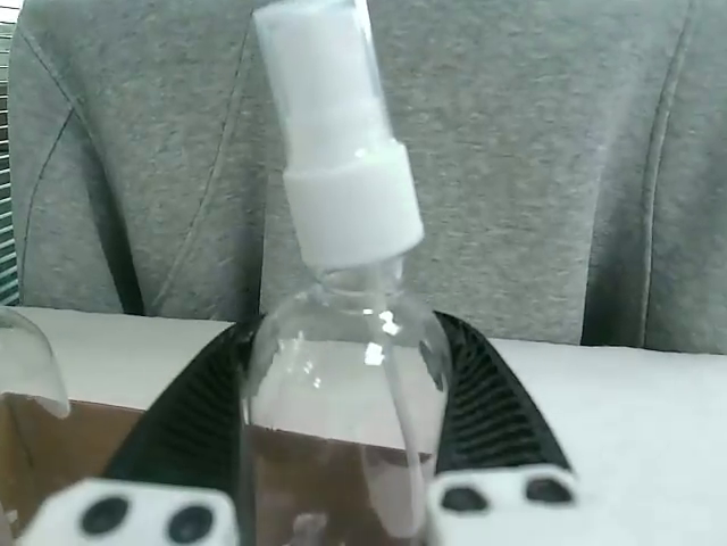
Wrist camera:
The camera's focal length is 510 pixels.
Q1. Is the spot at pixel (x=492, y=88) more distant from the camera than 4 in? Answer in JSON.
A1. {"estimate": true}

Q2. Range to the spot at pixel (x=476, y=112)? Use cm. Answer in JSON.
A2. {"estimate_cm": 24.4}

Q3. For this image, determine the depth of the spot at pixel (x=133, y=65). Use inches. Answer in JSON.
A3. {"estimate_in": 11.1}

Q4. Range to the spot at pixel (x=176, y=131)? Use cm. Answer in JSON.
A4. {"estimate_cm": 28.8}

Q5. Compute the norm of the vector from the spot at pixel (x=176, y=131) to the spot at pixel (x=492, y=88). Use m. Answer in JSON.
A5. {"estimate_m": 0.173}

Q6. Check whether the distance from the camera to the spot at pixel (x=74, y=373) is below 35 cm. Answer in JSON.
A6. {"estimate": true}

